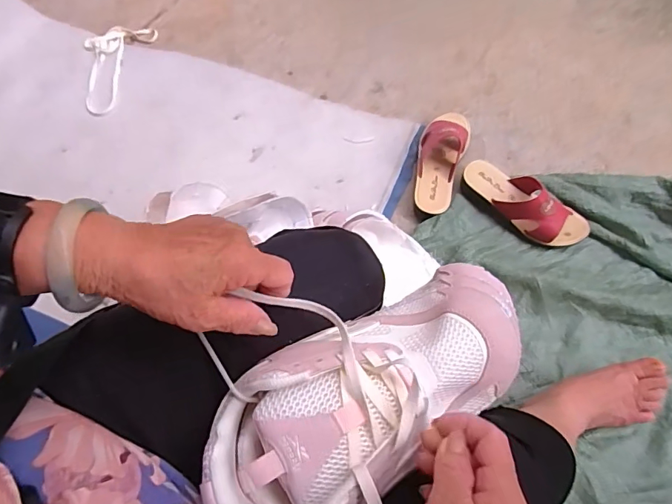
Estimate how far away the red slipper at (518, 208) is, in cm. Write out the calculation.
Edge pixels: (472, 161), (575, 244)
Actual size parallel to the image plane: about 22.9 cm
Size in the image = sqrt((575 - 472)^2 + (244 - 161)^2) = 132 px
Focal length: about 460 px
Depth = focal length * actual size / size in the image = 460 * 22.9 / 132 = 79.8 cm
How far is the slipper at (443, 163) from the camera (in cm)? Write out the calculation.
Edge pixels: (454, 112), (423, 213)
Actual size parallel to the image plane: about 19.2 cm
Size in the image = sqrt((454 - 423)^2 + (213 - 112)^2) = 106 px
Depth = focal length * actual size / size in the image = 460 * 19.2 / 106 = 83.3 cm
